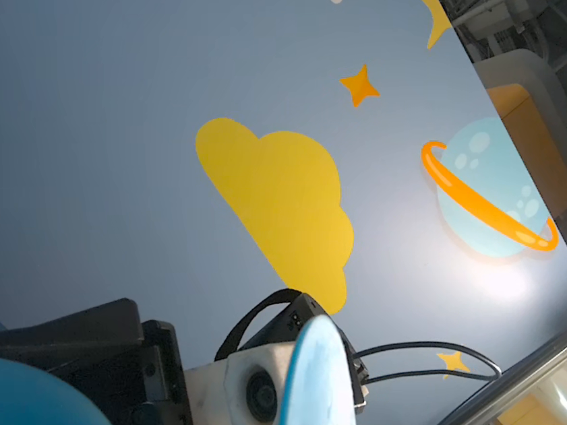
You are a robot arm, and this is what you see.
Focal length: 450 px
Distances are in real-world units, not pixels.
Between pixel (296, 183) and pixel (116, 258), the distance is 31 centimetres.
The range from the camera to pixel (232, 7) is 68 centimetres.
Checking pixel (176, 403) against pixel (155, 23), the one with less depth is pixel (176, 403).
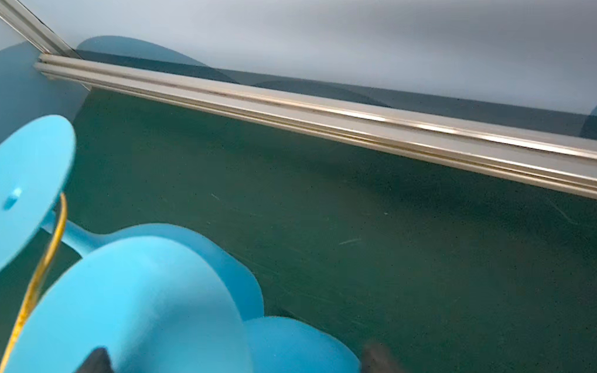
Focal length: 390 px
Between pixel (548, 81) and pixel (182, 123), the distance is 45 centimetres.
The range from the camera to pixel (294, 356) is 16 centimetres.
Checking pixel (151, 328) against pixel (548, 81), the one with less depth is pixel (151, 328).
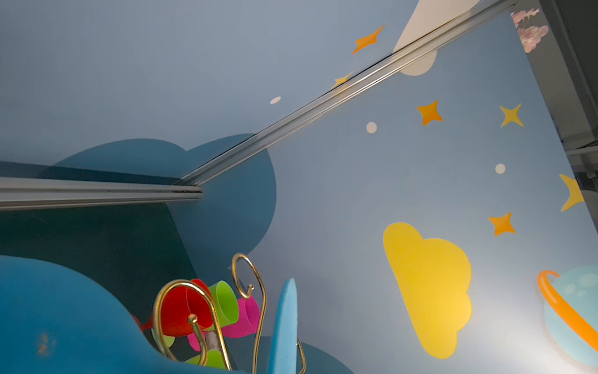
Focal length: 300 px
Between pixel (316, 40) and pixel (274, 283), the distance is 59 centimetres.
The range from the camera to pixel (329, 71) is 63 centimetres.
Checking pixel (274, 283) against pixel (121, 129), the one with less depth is pixel (121, 129).
